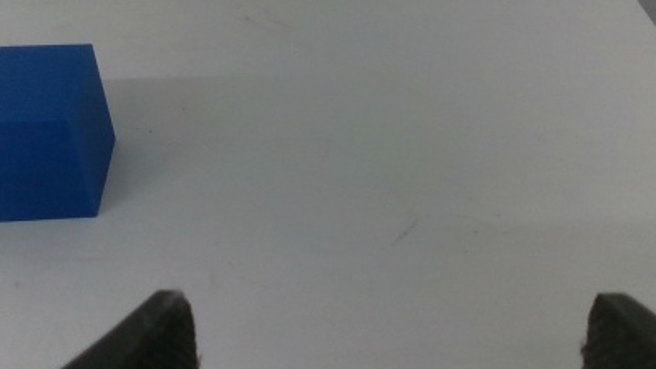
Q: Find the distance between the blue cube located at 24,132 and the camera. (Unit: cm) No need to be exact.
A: 28 centimeters from the camera.
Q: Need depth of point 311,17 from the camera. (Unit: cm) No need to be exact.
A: That's 43 centimeters.
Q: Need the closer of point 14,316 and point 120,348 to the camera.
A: Point 120,348, by the look of it.
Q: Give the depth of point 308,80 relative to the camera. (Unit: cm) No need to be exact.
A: About 38 centimeters from the camera.
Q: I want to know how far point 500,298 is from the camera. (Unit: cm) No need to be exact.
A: Depth: 28 centimeters.
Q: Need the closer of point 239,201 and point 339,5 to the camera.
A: It looks like point 239,201 is nearer.
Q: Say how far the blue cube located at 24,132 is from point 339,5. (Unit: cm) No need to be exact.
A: They're about 21 centimeters apart.
